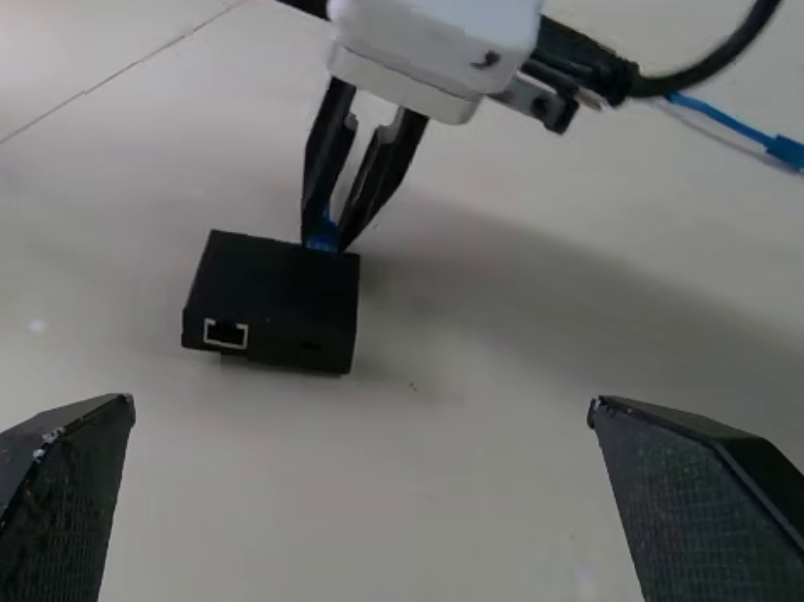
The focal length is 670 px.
Operator: Looking at the picture, what's the actual width of the small black box at 273,302, in centimeters?
Robot: ~5.2 cm.
